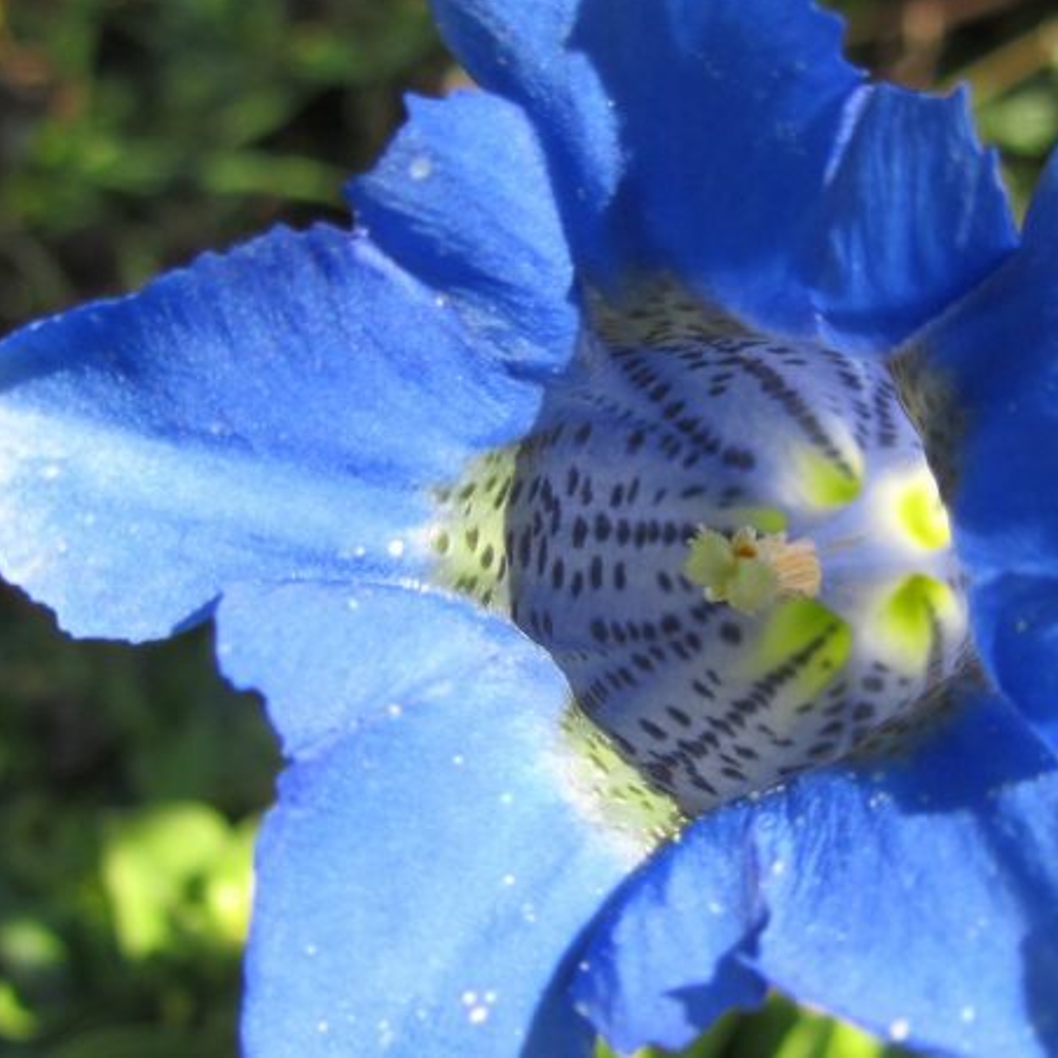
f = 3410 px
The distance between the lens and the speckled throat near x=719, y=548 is 0.130 m.
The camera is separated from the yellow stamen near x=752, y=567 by 0.129 m.
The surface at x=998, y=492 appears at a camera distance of 0.107 m.
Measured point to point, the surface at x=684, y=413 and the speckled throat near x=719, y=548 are 0.005 m apart.
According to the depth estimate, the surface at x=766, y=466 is 0.135 m from the camera.
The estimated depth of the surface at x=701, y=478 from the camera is 0.134 m.
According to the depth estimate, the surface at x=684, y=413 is 0.130 m from the camera.
